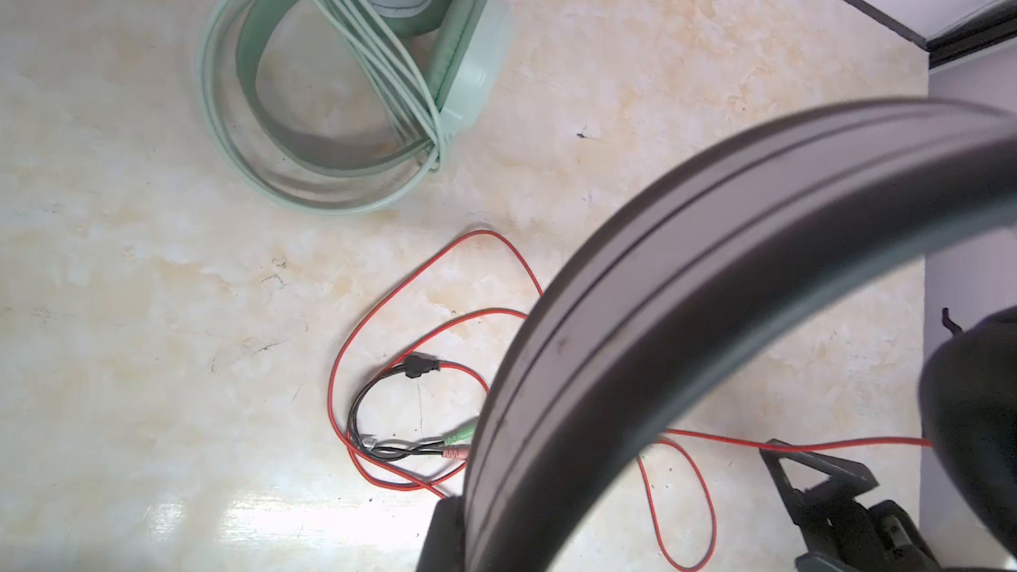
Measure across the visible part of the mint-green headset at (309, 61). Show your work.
Physical size ~ 22.3 cm
Edges: (197, 72), (509, 44)
Size in pixels = sqrt((509 - 197)**2 + (72 - 44)**2) = 313 px
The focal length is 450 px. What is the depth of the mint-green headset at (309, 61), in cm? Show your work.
Depth = focal length * physical size / size in pixels = 450 * 22.3 / 313 = 32.1 cm
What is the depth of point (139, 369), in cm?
30.1
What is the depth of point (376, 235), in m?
0.36
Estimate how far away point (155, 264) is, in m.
0.31
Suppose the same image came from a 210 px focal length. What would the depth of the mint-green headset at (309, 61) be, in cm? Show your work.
Depth = focal length * physical size / size in pixels = 210 * 22.3 / 313 = 15.0 cm
